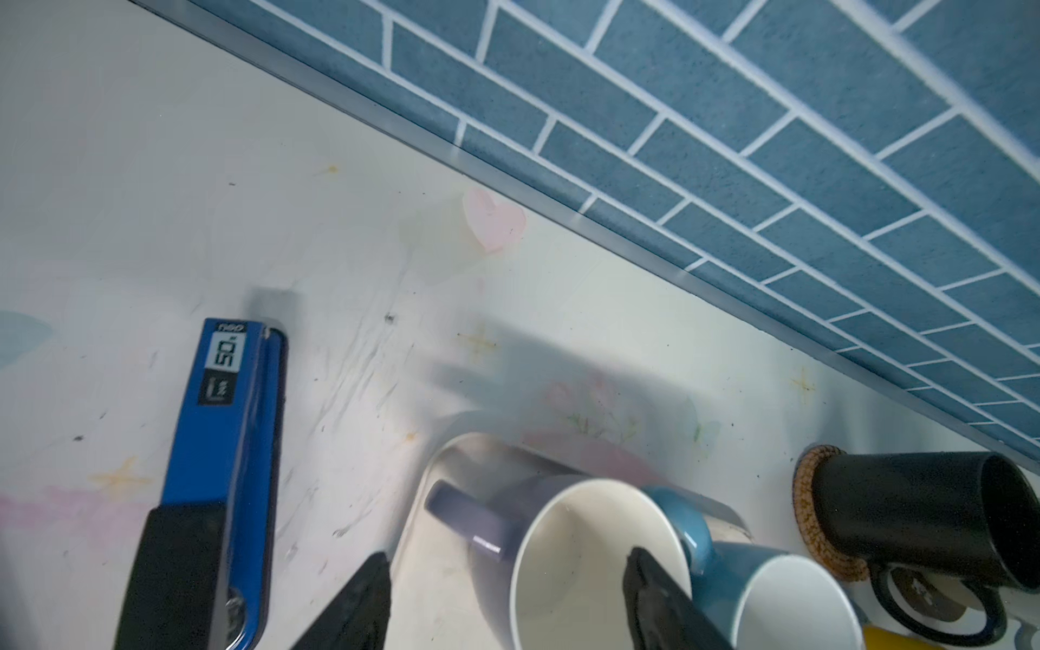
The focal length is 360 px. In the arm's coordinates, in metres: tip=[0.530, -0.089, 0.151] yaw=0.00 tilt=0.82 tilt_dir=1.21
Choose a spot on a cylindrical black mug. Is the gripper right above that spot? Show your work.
Cylindrical black mug: at (926, 511)
Spot straight below the gripper: (420, 513)
Offset right in the picture ≈ 0.331 m
Offset up in the picture ≈ -0.003 m
Picture right, in the arm's axes = (cos(yaw), sin(yaw)) = (cos(0.00), sin(0.00)) = (1.000, 0.000)
Picture up, in the arm's axes = (-sin(yaw), cos(yaw)) = (0.000, 1.000)
Move = offset right · picture right + offset up · picture up = 0.331 · (1.000, 0.000) + (-0.003) · (0.000, 1.000) = (0.331, -0.003) m
Goal = tip + move = (0.530, -0.089) + (0.331, -0.003) = (0.861, -0.092) m
Length of the move = √(0.331² + (-0.003)²) = 0.331 m
Lined up (within 0.02 m)? 0.331 ≥ 0.02, so no
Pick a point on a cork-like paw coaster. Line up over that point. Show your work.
Cork-like paw coaster: at (846, 567)
Spot straight below the gripper: (420, 513)
Offset right in the picture ≈ 0.366 m
Offset up in the picture ≈ -0.053 m
Picture right, in the arm's axes = (cos(yaw), sin(yaw)) = (cos(0.00), sin(0.00)) = (1.000, 0.000)
Picture up, in the arm's axes = (-sin(yaw), cos(yaw)) = (0.000, 1.000)
Move = offset right · picture right + offset up · picture up = 0.366 · (1.000, 0.000) + (-0.053) · (0.000, 1.000) = (0.366, -0.053) m
Goal = tip + move = (0.530, -0.089) + (0.366, -0.053) = (0.896, -0.142) m
Length of the move = √(0.366² + (-0.053)²) = 0.370 m
Lined up before moving (within 0.02 m)? 0.370 ≥ 0.02, so no
